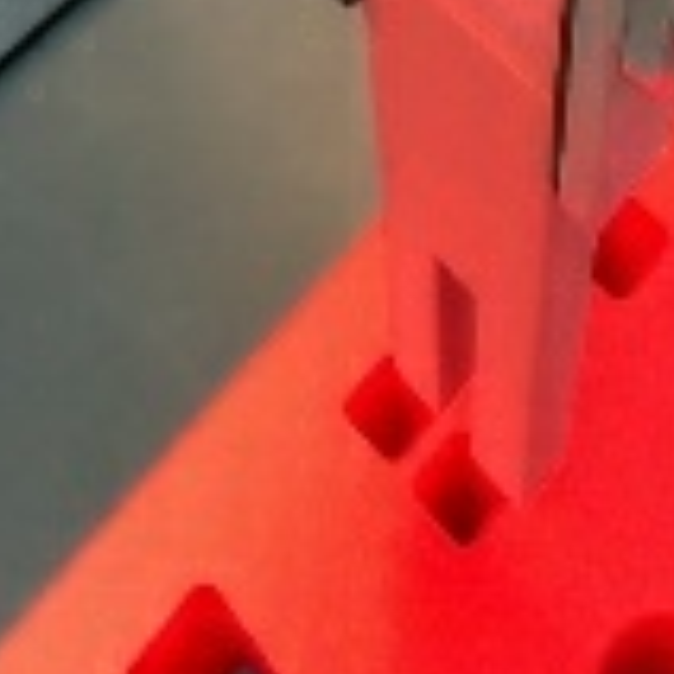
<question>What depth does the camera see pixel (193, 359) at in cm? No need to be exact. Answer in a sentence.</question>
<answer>The image puts pixel (193, 359) at a depth of 32 centimetres.</answer>
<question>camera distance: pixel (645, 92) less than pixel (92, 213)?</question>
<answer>Yes.</answer>
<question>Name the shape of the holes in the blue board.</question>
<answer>The board is red; its small holes are square.</answer>
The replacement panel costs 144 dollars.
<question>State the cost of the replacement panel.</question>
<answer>The replacement panel costs 144 dollars.</answer>
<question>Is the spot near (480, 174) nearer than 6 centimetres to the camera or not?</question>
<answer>No.</answer>
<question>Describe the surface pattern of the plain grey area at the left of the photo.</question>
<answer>Smooth, with no clear pattern.</answer>
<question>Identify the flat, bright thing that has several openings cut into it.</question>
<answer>It is a red board or panel with holes in it.</answer>
